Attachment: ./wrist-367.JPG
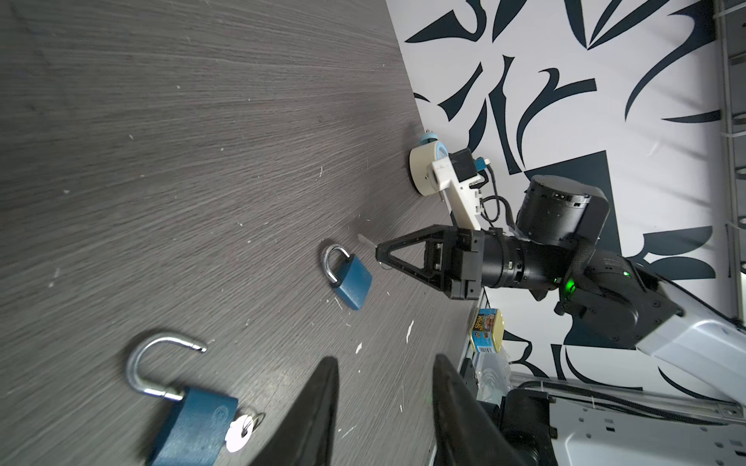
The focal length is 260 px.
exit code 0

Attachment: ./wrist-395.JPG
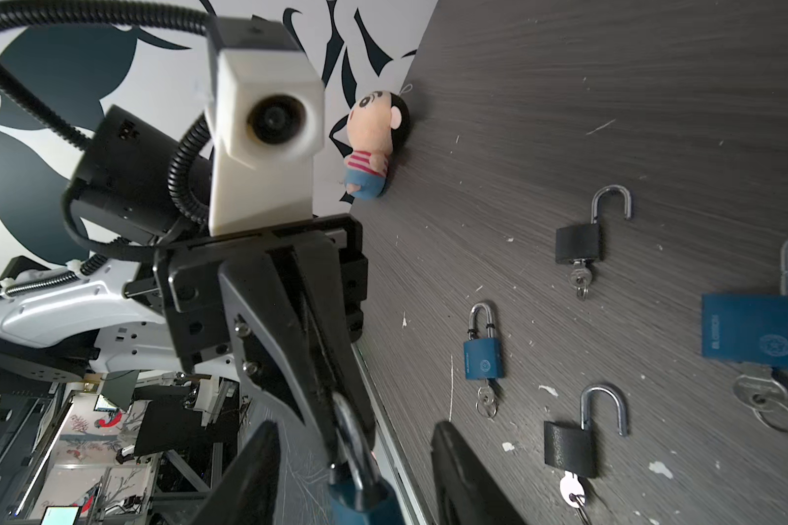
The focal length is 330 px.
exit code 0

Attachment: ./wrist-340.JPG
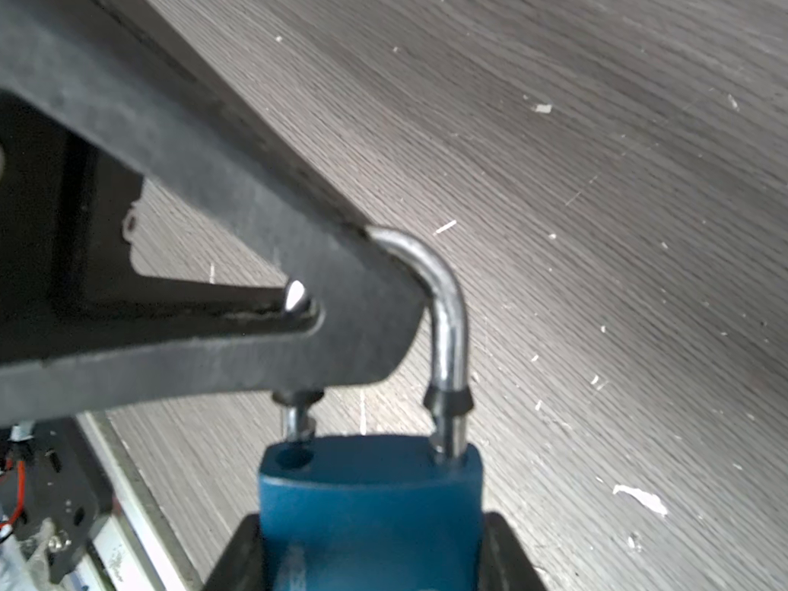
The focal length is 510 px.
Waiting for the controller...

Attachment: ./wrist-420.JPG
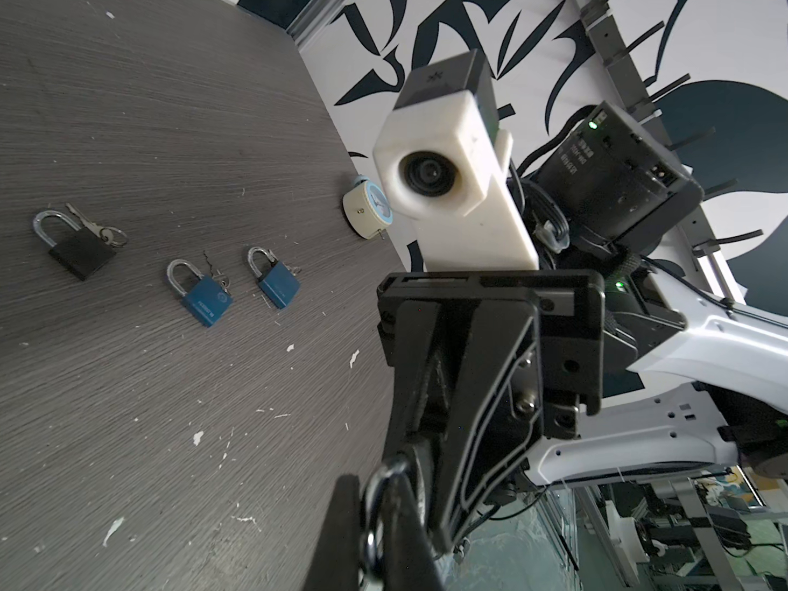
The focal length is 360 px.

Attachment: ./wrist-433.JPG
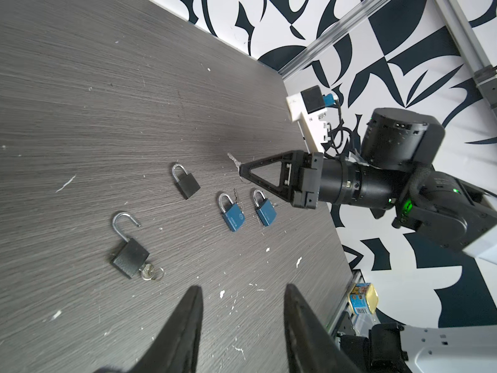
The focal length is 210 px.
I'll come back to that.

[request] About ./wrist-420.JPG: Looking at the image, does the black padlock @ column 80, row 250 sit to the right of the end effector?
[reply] no
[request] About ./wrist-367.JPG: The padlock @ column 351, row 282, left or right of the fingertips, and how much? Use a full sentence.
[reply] The lateral shift required before the jaws line up with the padlock @ column 351, row 282 is 30 millimetres to the left.
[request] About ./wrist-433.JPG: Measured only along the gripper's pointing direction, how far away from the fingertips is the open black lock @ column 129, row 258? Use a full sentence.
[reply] The approach-axis offset between the TCP and the open black lock @ column 129, row 258 is 111 millimetres.
